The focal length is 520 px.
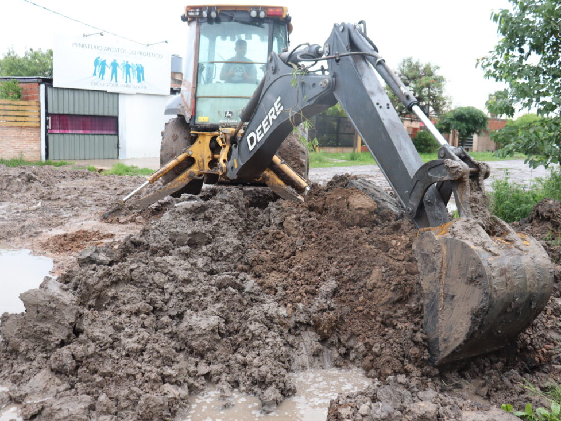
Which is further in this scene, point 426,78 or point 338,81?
point 426,78

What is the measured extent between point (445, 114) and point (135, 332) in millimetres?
28356

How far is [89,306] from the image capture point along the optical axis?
3.69 m

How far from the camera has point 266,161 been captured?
220 inches

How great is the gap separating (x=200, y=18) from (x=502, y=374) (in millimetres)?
5728

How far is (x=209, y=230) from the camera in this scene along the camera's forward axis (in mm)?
4696

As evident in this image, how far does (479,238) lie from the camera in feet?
9.08

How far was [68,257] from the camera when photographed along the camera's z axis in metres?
5.49

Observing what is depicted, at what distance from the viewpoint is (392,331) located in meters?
3.28

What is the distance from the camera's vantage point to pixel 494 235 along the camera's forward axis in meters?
2.93

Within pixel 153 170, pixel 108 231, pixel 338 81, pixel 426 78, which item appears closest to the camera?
pixel 338 81

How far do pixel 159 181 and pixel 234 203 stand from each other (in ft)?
16.1

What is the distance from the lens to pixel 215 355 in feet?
10.7

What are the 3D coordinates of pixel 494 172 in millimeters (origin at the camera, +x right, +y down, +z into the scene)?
(6226, -1102, 15043)

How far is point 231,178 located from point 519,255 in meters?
3.91

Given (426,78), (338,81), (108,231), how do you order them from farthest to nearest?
1. (426,78)
2. (108,231)
3. (338,81)

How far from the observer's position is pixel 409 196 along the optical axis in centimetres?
335

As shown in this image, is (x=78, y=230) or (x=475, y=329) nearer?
(x=475, y=329)

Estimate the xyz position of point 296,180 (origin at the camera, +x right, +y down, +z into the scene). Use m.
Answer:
(0.20, -0.38, 6.59)

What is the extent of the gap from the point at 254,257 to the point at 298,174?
2.96m

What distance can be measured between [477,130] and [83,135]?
67.8 feet

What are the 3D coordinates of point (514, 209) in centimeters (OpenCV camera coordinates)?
(297, -1, 658)

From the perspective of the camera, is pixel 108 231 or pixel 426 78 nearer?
pixel 108 231
